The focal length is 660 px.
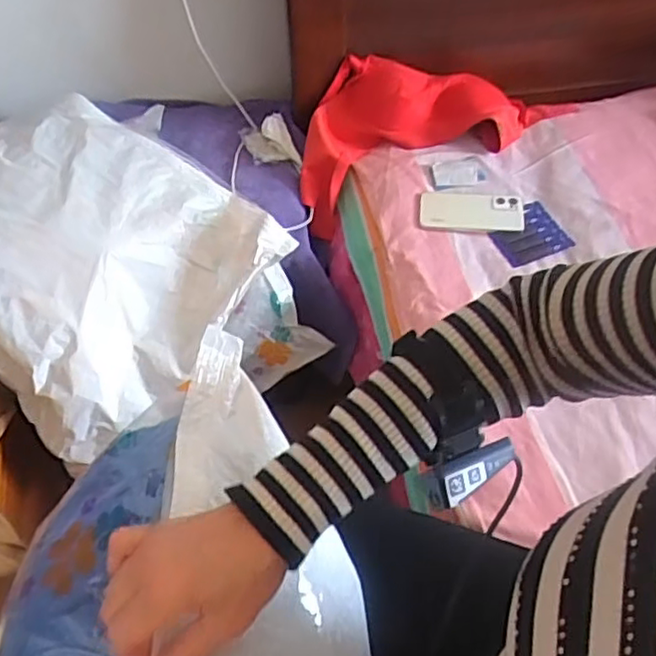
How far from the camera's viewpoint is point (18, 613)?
19.10 inches

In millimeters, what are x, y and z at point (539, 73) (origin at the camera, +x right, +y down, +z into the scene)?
(379, -456, 1187)

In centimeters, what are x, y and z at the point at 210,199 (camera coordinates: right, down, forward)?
(-18.4, -20.1, 103.4)

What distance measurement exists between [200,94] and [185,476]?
957 mm

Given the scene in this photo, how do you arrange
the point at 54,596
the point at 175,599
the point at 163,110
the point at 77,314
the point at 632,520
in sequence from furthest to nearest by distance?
1. the point at 163,110
2. the point at 77,314
3. the point at 54,596
4. the point at 175,599
5. the point at 632,520

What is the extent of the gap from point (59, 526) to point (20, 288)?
502mm

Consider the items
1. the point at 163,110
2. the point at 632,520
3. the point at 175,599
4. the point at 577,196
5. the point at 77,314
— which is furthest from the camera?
the point at 163,110

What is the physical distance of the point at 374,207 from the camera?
1.05 metres

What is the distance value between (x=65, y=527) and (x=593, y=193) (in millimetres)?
880

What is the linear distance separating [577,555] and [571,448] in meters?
0.47

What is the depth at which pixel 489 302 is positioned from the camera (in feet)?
1.53

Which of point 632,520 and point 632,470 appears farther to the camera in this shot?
point 632,470

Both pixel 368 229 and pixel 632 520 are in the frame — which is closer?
pixel 632 520

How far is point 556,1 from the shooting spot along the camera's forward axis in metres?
1.06

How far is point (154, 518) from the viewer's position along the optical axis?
1.612ft

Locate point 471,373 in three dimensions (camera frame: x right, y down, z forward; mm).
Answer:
(97, 31, 447)

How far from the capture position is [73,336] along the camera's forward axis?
36.11 inches

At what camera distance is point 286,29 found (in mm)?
1025

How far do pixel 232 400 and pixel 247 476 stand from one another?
0.234ft

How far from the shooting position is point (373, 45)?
107.0 centimetres

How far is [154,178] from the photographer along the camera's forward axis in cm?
102.2

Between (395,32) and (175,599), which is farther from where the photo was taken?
(395,32)

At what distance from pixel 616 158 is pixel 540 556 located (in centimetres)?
86.9
